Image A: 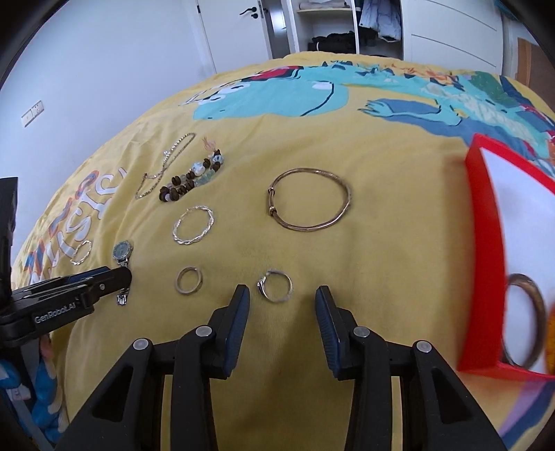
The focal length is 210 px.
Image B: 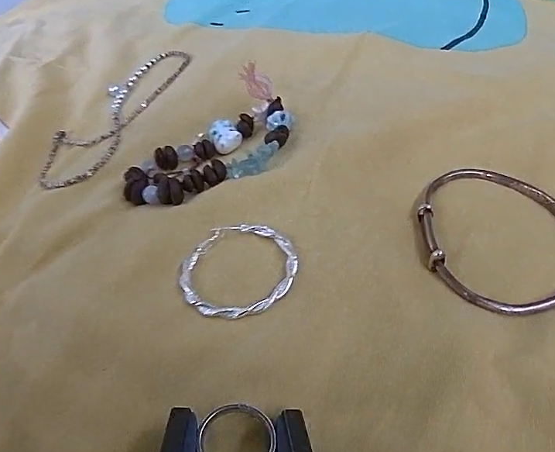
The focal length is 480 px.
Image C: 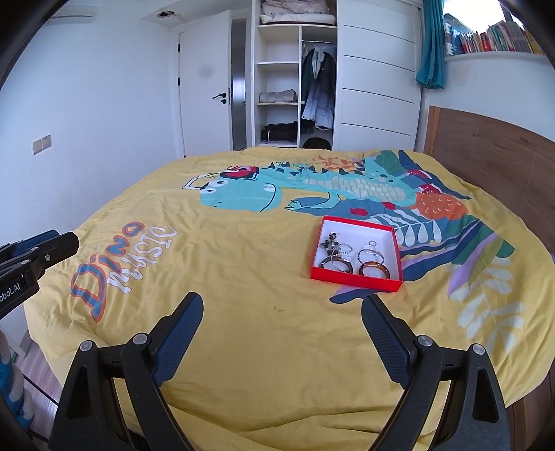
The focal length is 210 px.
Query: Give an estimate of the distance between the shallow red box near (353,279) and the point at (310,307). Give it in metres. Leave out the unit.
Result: 0.111
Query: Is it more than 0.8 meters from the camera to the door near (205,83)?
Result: Yes
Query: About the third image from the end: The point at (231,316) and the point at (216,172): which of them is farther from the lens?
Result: point at (216,172)
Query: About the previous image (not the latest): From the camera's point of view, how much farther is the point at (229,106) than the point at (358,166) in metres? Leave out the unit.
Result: 0.044
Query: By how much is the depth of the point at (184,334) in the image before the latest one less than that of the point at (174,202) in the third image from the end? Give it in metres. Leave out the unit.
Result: 0.049
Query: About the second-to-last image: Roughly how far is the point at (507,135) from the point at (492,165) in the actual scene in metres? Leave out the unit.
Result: 0.026
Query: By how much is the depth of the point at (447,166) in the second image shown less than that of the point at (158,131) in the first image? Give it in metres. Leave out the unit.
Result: 0.151
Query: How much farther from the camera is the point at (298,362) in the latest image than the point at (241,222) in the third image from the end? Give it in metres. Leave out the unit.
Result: 0.136
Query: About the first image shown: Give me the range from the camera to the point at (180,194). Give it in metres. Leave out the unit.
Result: 0.197
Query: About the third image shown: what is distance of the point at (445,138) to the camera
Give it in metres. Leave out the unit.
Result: 1.005
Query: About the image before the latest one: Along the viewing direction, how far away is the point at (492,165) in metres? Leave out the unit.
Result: 0.190
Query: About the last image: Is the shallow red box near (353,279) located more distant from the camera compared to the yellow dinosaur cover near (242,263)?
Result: No
